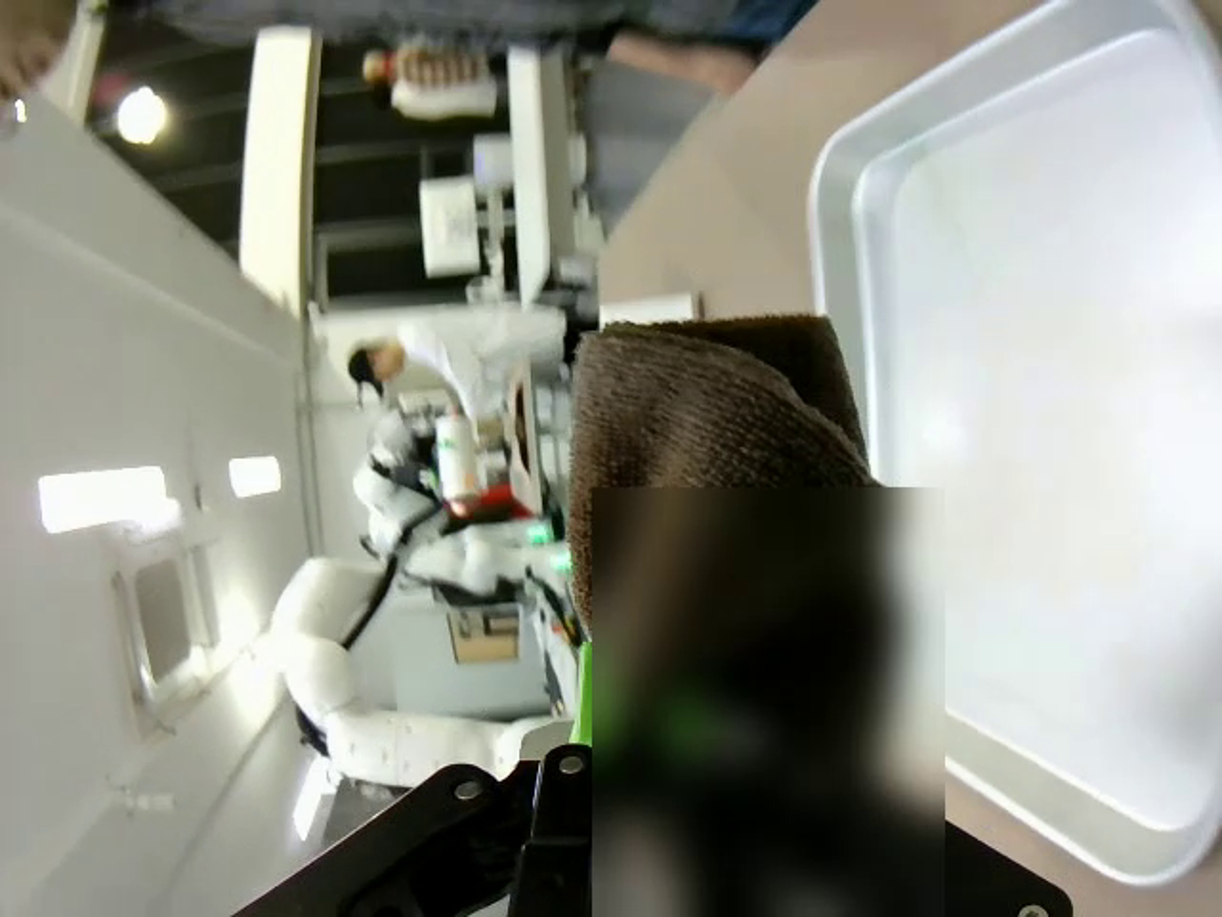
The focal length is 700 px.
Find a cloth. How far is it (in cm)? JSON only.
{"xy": [707, 409], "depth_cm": 13.5}
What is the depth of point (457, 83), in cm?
451.2
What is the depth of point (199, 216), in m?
5.279
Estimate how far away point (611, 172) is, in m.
3.980
